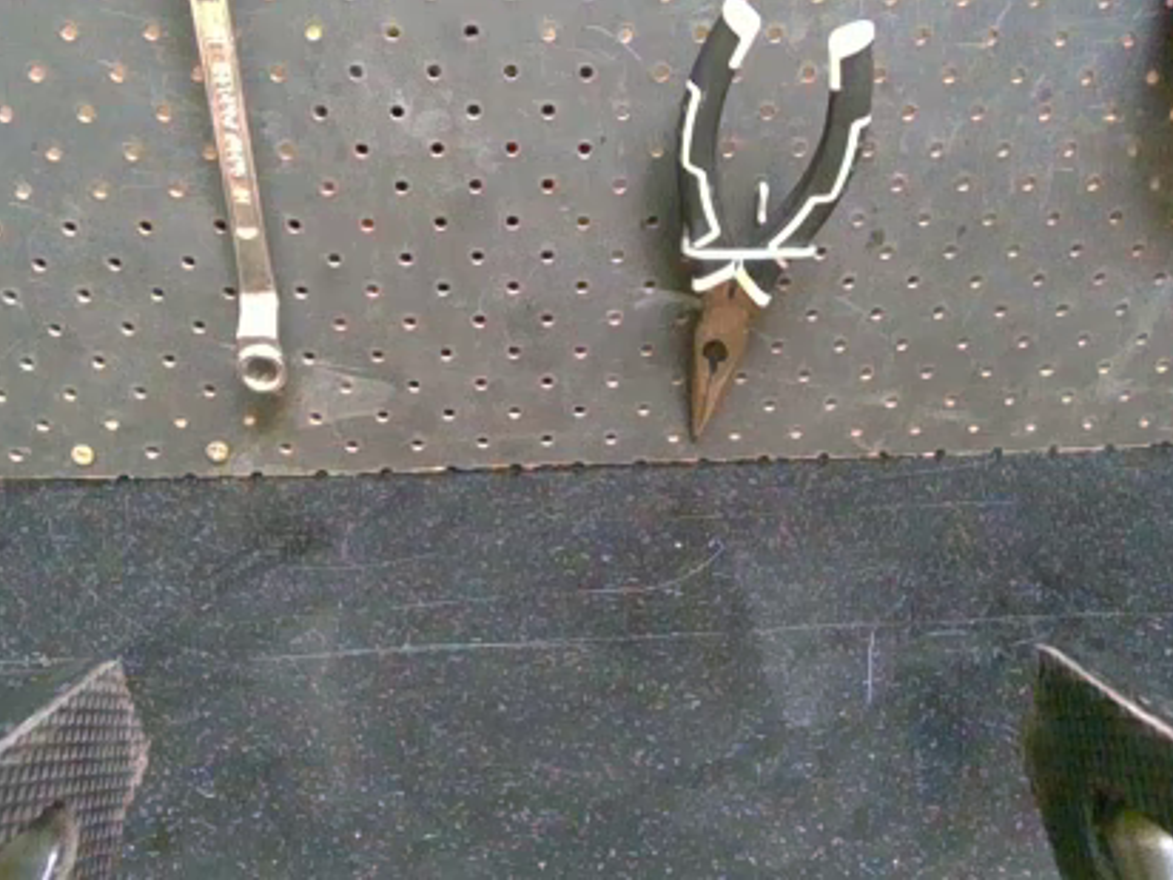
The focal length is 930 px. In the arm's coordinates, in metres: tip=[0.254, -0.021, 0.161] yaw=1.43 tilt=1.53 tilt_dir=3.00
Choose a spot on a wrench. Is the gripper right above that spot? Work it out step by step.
Wrench: at (223, 112)
Spot straight below the gripper: below the picture
Offset right in the picture ≈ -0.125 m
Offset up in the picture ≈ 0.230 m
Picture right, in the arm's axes = (cos(yaw), sin(yaw)) = (cos(1.43), sin(1.43)) = (0.140, 0.990)
Picture up, in the arm's axes = (-sin(yaw), cos(yaw)) = (-0.990, 0.140)
Move = offset right × picture right + offset up × picture up = -0.125 × (0.140, 0.990) + 0.230 × (-0.990, 0.140) = (-0.245, -0.092) m
Target = tip + move = (0.254, -0.021) + (-0.245, -0.092) = (0.009, -0.113) m
Distance to move = √((-0.245)² + (-0.092)²) = 0.262 m
Lined up (within 0.02 m)? 0.262 ≥ 0.02, so no
